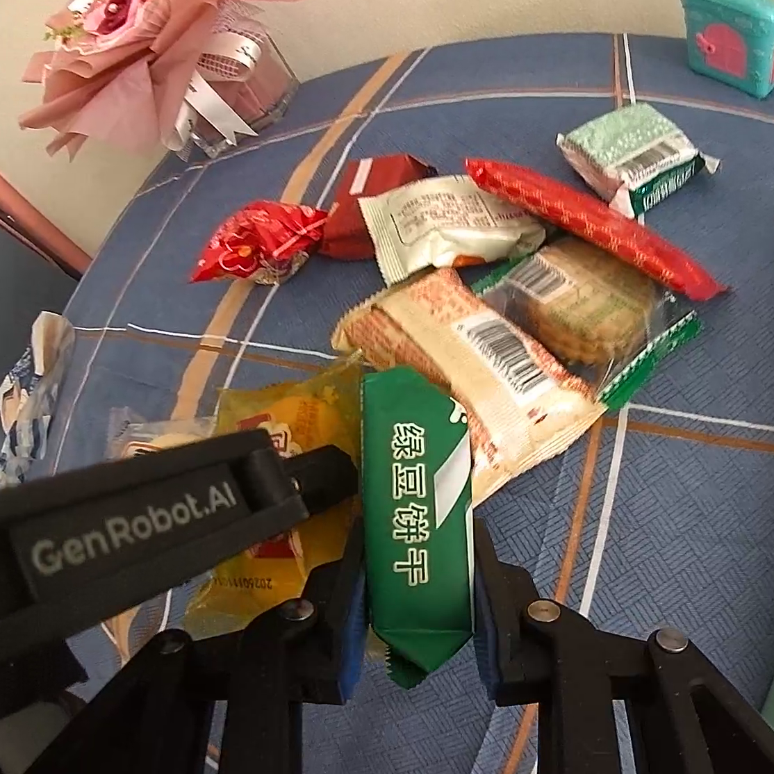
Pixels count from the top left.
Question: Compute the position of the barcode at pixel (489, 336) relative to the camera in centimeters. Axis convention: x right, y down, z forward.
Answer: (2.6, -2.8, 14.7)

